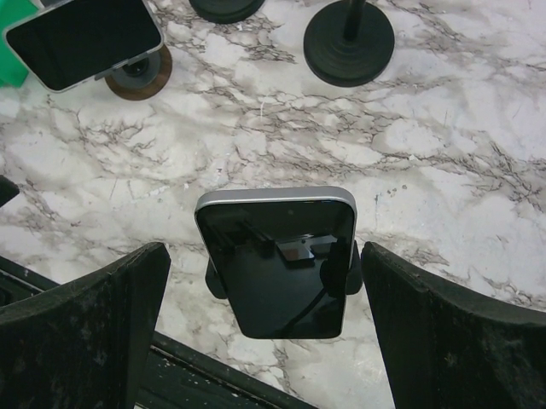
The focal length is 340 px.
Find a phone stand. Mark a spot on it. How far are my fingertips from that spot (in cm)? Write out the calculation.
Where the fingertips would meet: pixel (262, 250), depth ≈ 14.9 cm
Phone stand: pixel (350, 36), depth ≈ 39.6 cm
Forward = object depth − fingertip depth = 39.6 − 14.9 = 24.7 cm
Right of the fingertips ≈ 9.5 cm
Down from the fingertips ≈ -22.4 cm
Distance = √(forward² + right² + down²) = √(24.7² + 9.5² + (-22.4)²) = 34.7 cm
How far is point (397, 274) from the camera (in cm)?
10.4
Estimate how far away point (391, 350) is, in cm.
11.1
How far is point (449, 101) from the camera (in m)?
0.404
